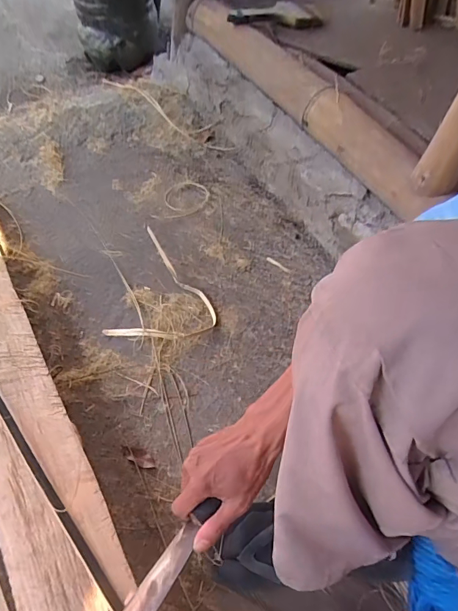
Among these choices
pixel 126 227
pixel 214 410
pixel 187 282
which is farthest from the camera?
pixel 126 227

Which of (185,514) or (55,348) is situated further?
(55,348)

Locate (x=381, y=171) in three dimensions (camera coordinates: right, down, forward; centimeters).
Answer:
(25.0, -21.4, 82.7)

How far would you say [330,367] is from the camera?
210mm

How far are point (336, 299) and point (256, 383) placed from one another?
0.512 m

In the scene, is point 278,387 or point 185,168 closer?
point 278,387

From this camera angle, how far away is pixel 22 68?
1.349 m

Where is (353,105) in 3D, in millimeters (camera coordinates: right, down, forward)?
(218, -354, 915)

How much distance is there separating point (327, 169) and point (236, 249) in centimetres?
22.6

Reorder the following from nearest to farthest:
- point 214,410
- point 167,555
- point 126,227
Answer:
point 167,555 → point 214,410 → point 126,227

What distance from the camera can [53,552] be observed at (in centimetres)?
41.0

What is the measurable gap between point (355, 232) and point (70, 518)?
0.712 metres

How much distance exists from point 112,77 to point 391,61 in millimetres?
733

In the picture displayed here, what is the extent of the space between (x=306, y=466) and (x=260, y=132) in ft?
2.991

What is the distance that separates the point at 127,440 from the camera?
0.611m

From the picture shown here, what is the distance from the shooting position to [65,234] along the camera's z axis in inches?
34.49

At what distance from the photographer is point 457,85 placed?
99.8cm

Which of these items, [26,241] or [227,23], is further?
[227,23]

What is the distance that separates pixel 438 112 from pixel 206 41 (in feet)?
1.760

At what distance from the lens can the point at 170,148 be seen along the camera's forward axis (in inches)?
43.28

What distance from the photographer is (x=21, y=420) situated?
511mm

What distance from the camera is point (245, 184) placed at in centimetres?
105.6

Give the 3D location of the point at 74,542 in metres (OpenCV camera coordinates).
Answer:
(-0.172, 0.265, 0.413)
